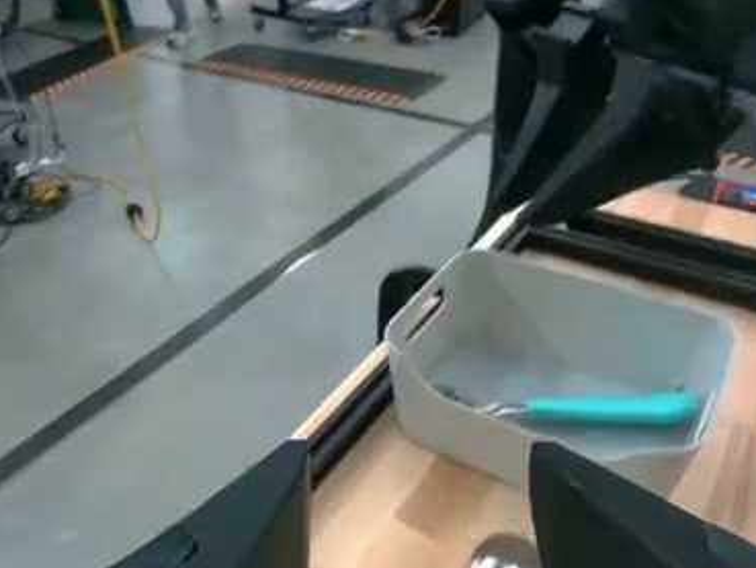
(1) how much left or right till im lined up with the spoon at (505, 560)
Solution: 2.8 inches to the right
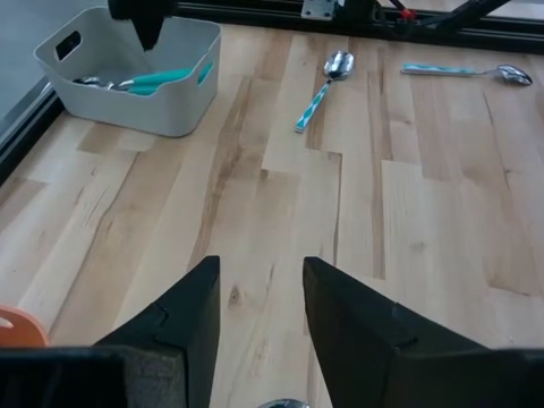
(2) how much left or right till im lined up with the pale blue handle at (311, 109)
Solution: 3.5 inches to the right
